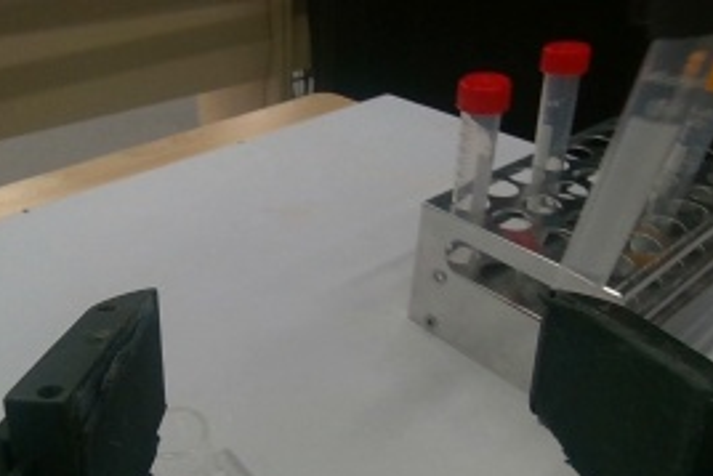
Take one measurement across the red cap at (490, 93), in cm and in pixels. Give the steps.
Actual size ≈ 2.0 cm
Edges: (458, 93), (509, 93)
Size in pixels = 509 - 458 = 51 px
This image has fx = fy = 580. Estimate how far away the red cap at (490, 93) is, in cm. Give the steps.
Depth = focal length · actual size / size in pixels = 580 · 2.0 / 51 = 22.7 cm
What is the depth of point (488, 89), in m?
0.24
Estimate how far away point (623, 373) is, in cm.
8.0
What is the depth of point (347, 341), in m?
0.32
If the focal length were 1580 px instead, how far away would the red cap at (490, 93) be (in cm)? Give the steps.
Depth = focal length · actual size / size in pixels = 1580 · 2.0 / 51 = 62.0 cm
